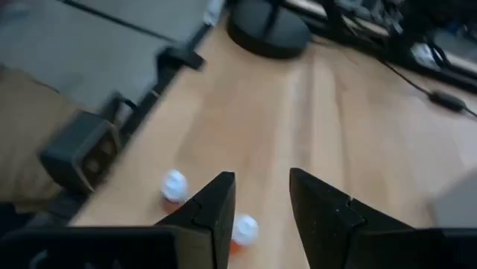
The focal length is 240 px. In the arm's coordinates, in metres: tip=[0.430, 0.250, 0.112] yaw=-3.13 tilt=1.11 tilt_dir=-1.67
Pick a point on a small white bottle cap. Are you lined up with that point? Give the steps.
Small white bottle cap: at (246, 225)
Going straight down, the gripper lands at: (224, 253)
Gap right in the image ≈ 0.009 m
Gap up in the image ≈ 0.006 m
Image right, in the arm's axes = (cos(yaw), sin(yaw)) = (cos(-3.13), sin(-3.13)) = (-1.000, -0.012)
Image up, in the arm's axes = (-sin(yaw), cos(yaw)) = (0.012, -1.000)
Move = gap right · image right + gap up · image up = 0.009 · (-1.000, -0.012) + 0.006 · (0.012, -1.000) = (-0.009, -0.006) m
Goal = tip + move = (0.430, 0.250) + (-0.009, -0.006) = (0.421, 0.244) m
Length of the move = √((-0.009)² + (-0.006)²) = 0.011 m
Lined up (within 0.02 m)? 0.011 < 0.02, so yes
